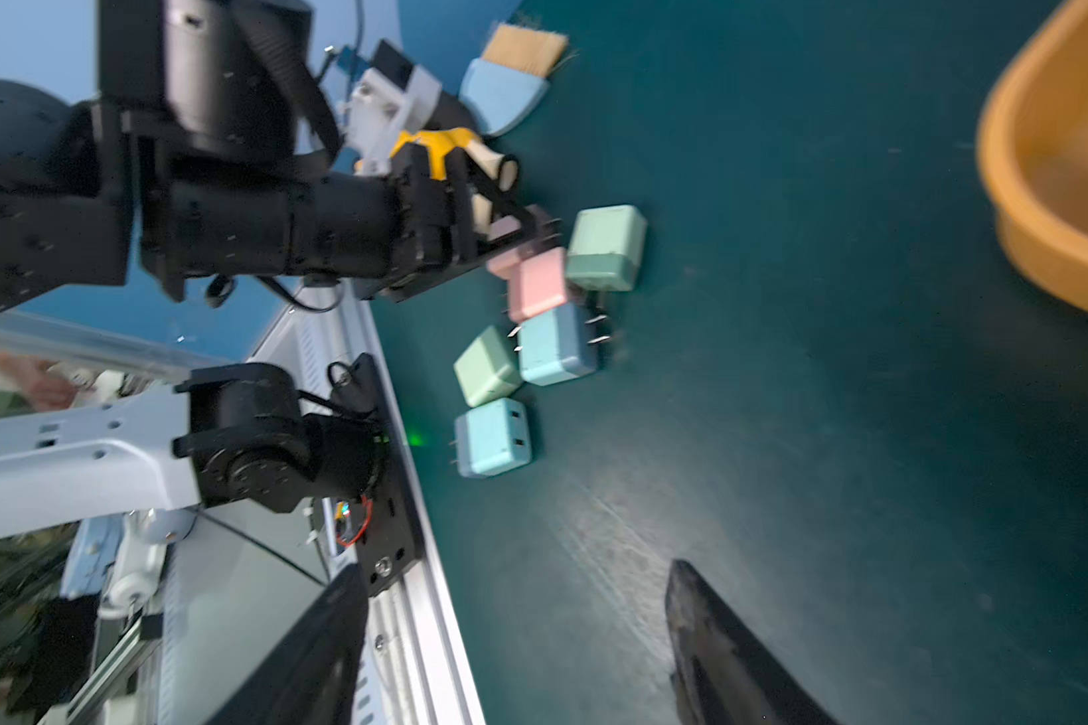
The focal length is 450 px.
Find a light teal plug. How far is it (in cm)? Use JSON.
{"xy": [486, 368], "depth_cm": 31.3}
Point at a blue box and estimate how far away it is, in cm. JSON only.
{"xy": [556, 352], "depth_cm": 27.9}
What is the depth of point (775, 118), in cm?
25.8
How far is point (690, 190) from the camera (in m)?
0.28
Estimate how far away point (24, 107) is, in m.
0.17
